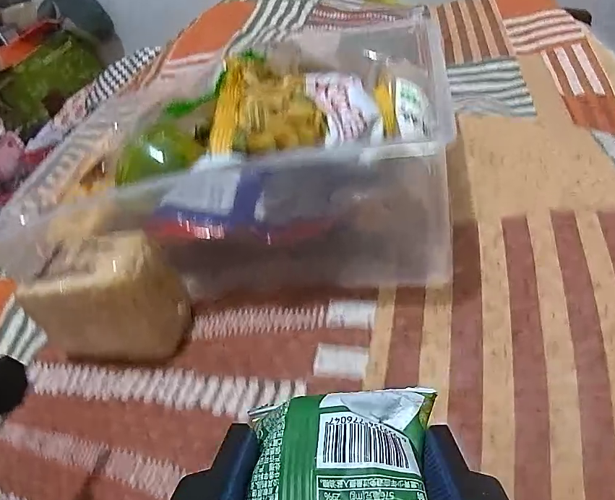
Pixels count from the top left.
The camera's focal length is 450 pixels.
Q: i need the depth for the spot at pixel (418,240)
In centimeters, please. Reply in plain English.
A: The distance between the lens and the spot at pixel (418,240) is 16.9 cm.
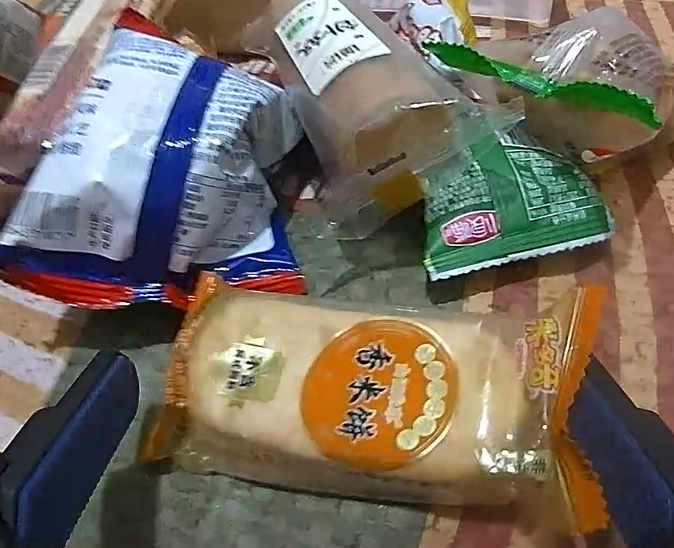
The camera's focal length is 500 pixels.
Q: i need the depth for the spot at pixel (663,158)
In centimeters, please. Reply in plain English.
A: The distance between the lens and the spot at pixel (663,158) is 15.5 cm.
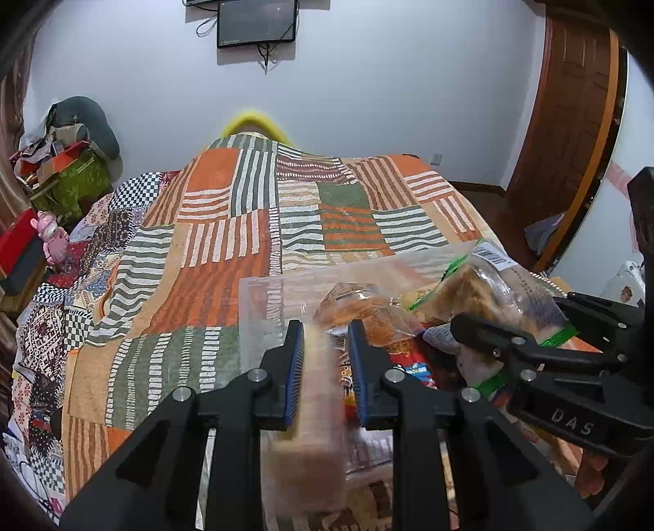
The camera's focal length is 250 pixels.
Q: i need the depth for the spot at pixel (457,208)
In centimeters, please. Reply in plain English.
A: The distance between the lens and the spot at pixel (457,208) is 50.6 cm.
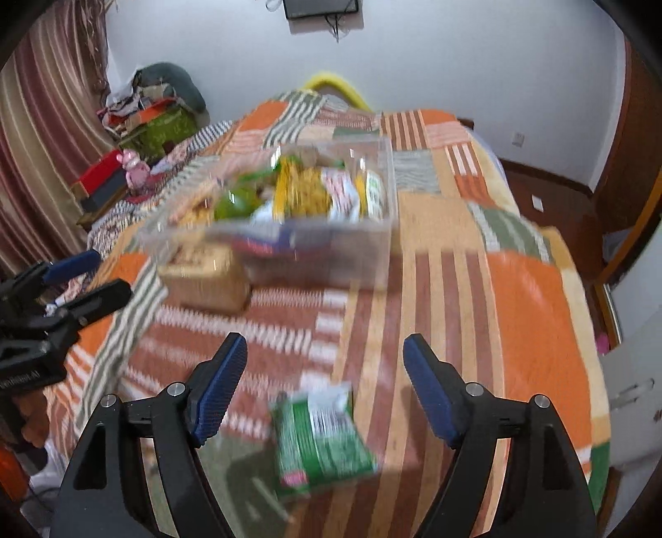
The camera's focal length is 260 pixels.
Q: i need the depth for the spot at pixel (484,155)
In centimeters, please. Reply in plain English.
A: The distance between the lens and the spot at pixel (484,155) is 42.4 cm.
